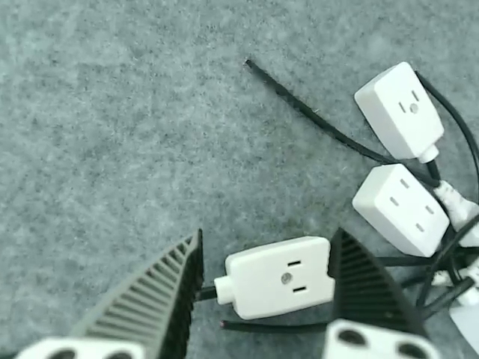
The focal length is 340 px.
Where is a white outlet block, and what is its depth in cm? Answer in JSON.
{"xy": [391, 200], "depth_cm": 15.0}
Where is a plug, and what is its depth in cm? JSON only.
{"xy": [393, 101], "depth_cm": 14.6}
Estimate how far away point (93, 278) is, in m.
0.134
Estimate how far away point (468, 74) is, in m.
0.166
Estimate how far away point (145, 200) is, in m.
0.138
